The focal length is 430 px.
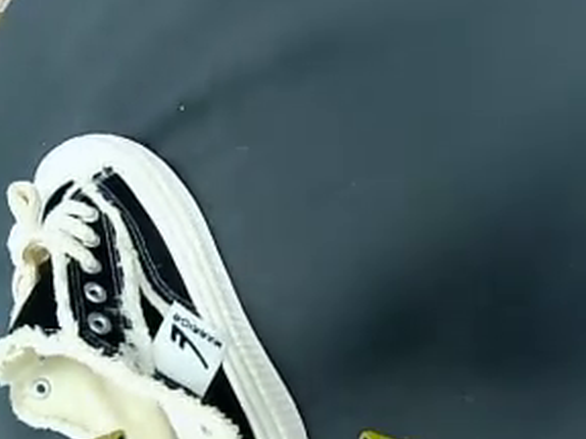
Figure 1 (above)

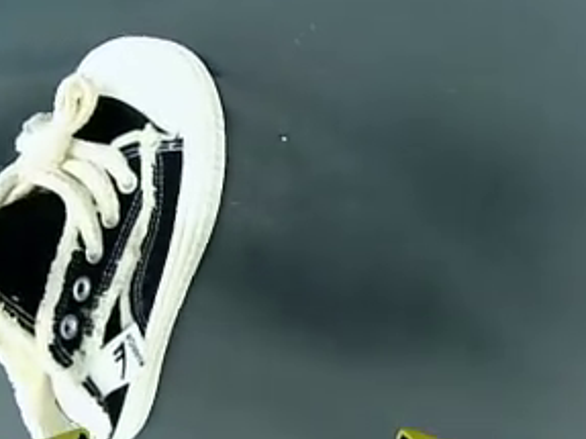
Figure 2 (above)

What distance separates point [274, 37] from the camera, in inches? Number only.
9.4
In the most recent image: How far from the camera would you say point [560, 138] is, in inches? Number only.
8.2
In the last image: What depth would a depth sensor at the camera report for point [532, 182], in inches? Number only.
8.3
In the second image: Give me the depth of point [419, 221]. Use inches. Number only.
8.8
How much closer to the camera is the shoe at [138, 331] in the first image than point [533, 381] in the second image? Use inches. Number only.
1.2
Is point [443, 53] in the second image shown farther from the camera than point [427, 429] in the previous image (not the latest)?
Yes.
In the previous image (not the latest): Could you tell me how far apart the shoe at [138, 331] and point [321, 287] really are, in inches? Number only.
3.6
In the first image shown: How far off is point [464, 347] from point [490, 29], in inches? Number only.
5.9
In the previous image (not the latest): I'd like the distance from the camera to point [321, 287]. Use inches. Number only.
8.4
